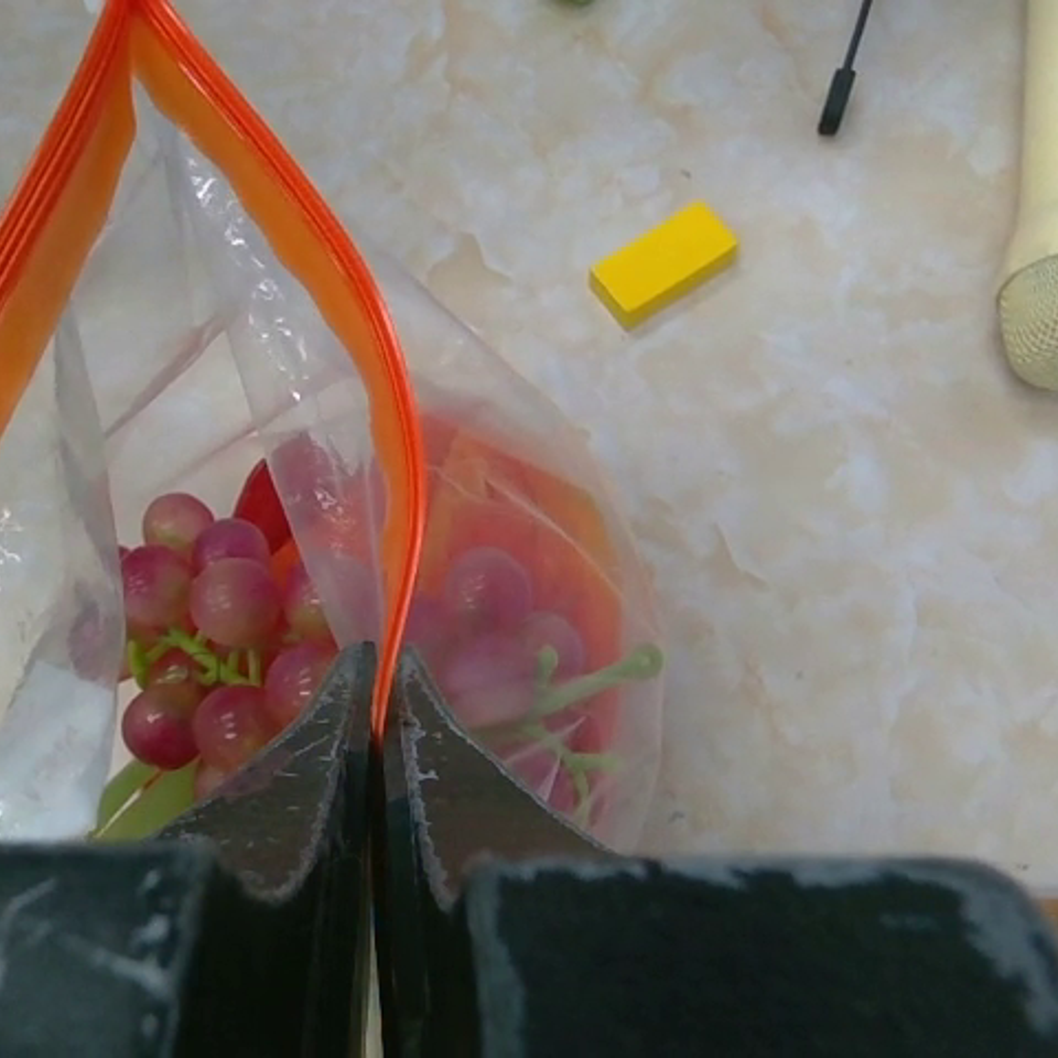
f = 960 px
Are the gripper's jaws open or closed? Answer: Closed, pinching the bag's edge
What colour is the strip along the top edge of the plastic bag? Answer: Bright orange
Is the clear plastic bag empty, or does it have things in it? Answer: The clear plastic bag has things in it, including grapes.
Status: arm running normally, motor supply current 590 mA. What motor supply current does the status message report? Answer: The motor supply current is 590 mA.
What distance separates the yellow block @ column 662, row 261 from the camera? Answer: 13.8 in
